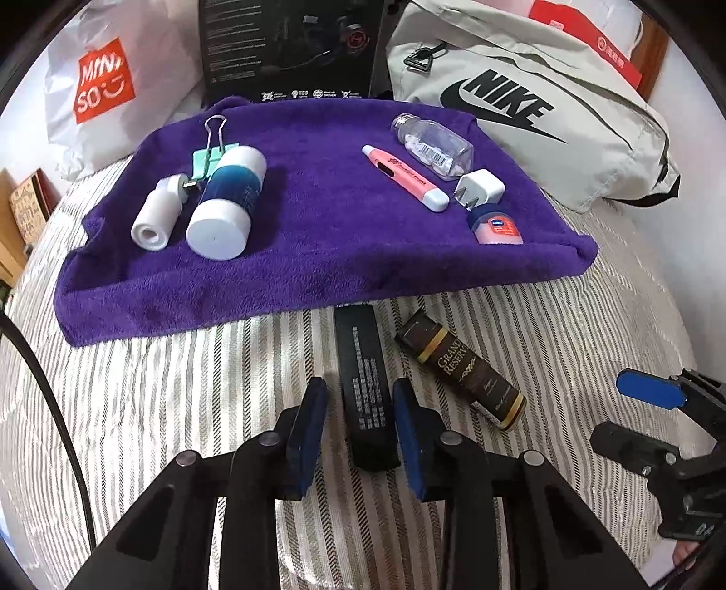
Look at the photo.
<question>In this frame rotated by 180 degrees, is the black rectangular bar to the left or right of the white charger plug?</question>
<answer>Right.</answer>
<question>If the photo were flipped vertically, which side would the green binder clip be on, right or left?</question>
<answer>Left.</answer>
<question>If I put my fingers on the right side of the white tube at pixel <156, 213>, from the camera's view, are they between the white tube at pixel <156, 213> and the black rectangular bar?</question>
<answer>Yes.</answer>
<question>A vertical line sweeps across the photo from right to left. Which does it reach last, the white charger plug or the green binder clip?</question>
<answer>The green binder clip.</answer>
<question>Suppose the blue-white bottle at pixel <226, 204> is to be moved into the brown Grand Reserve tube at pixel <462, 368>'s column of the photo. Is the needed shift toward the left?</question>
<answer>No.</answer>
